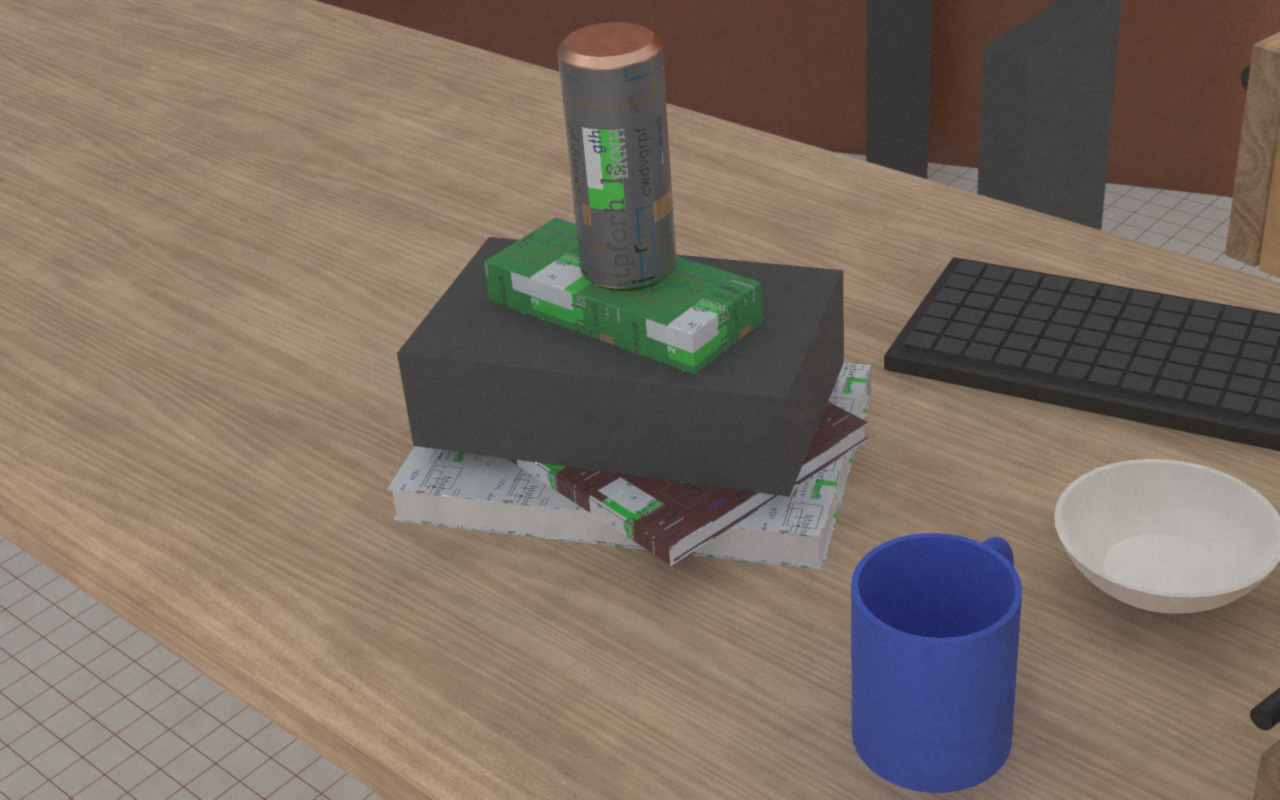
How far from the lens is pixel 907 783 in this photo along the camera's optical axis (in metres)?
0.772

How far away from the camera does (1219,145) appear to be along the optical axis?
2.951 metres

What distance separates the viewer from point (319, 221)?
4.209 feet

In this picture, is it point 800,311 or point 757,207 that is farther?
point 757,207

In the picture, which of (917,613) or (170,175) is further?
(170,175)

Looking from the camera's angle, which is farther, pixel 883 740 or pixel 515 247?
pixel 515 247

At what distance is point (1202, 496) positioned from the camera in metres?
0.900

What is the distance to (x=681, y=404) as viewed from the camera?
0.891 metres

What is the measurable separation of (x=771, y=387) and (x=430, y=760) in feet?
0.829

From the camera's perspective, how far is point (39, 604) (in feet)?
7.525

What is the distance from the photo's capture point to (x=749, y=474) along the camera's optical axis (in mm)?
902

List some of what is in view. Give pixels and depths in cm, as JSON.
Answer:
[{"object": "mug", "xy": [928, 684], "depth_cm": 73.5}, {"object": "bowl", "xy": [1168, 534], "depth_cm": 90.3}]

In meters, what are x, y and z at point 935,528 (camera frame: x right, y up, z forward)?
(0.161, -0.070, 0.928)

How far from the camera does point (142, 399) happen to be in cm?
109.4

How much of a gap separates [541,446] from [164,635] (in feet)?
0.749

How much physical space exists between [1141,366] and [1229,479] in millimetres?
137

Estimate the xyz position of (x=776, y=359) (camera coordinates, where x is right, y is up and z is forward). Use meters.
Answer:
(0.072, 0.021, 0.898)

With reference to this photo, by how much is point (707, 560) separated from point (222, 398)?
0.357 meters
